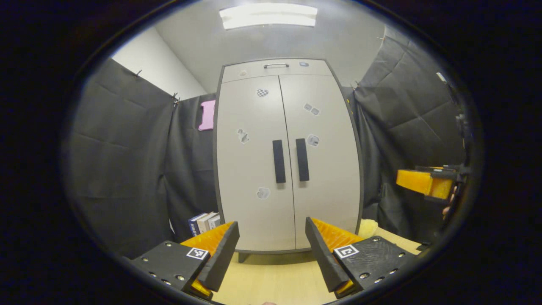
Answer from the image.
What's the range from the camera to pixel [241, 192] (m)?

0.455 m.

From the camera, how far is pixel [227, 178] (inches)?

18.4 in.

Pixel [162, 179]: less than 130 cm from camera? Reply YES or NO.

YES.

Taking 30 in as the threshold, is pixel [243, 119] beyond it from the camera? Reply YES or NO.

NO.

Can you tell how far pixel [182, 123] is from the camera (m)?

1.009 m.

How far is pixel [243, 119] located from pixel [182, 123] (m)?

0.876 m.

